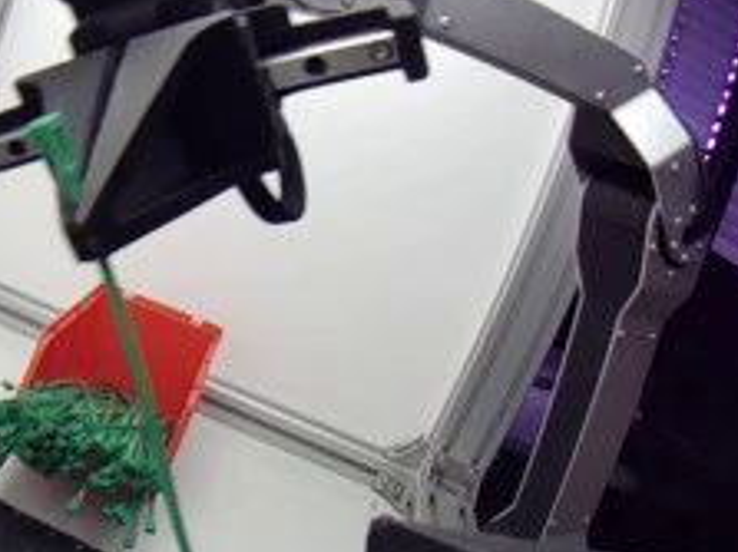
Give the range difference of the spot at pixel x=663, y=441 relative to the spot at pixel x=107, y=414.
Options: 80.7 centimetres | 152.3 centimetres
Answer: 80.7 centimetres
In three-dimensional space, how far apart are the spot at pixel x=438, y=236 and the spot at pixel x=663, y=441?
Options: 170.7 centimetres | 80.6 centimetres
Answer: 80.6 centimetres
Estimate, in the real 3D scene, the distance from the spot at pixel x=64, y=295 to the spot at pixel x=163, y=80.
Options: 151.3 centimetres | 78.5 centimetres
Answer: 78.5 centimetres
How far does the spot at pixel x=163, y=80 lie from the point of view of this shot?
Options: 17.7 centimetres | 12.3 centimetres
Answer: 17.7 centimetres
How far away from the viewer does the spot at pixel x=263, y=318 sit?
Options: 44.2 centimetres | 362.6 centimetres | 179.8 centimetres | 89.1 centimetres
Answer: 89.1 centimetres
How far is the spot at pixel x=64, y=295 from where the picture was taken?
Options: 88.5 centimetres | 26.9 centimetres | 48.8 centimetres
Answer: 88.5 centimetres
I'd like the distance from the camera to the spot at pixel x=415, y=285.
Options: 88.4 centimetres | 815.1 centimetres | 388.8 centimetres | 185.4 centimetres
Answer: 88.4 centimetres
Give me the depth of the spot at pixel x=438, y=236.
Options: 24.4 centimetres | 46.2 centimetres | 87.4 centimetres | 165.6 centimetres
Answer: 87.4 centimetres
